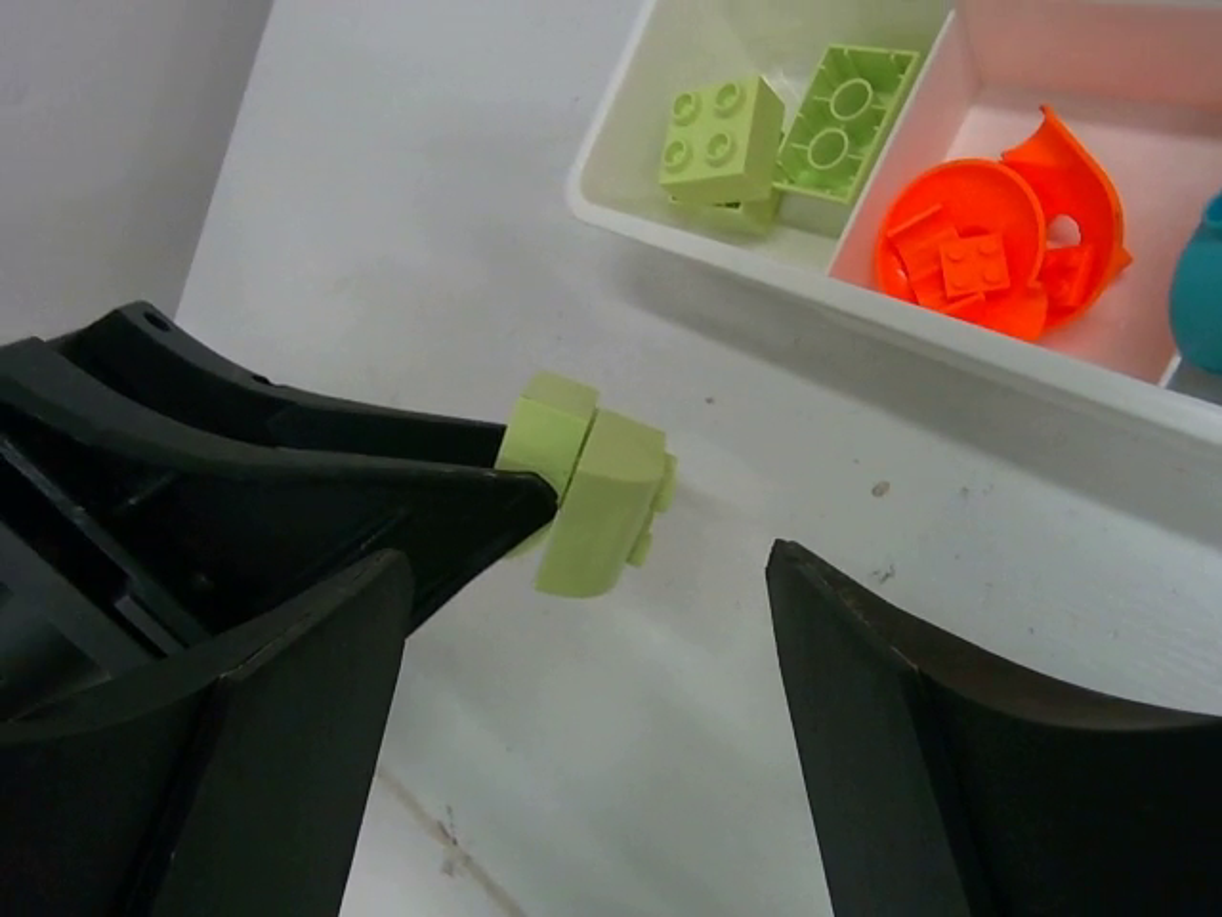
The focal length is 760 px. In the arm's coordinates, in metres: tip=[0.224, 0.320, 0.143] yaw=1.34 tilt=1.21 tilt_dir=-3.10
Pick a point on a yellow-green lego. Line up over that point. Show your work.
Yellow-green lego: at (718, 151)
Spot straight below the gripper: (817, 594)
Gap right in the picture ≈ 0.001 m
Gap up in the picture ≈ 0.131 m
Picture right, in the arm's axes = (cos(yaw), sin(yaw)) = (cos(1.34), sin(1.34)) = (0.229, 0.973)
Picture up, in the arm's axes = (-sin(yaw), cos(yaw)) = (-0.973, 0.229)
Move = gap right × picture right + gap up × picture up = 0.001 × (0.229, 0.973) + 0.131 × (-0.973, 0.229) = (-0.127, 0.031) m
Target = tip + move = (0.224, 0.320) + (-0.127, 0.031) = (0.097, 0.351) m
Length of the move = √((-0.127)² + 0.031²) = 0.131 m
Lined up already (within 0.02 m)? 0.131 ≥ 0.02, so no
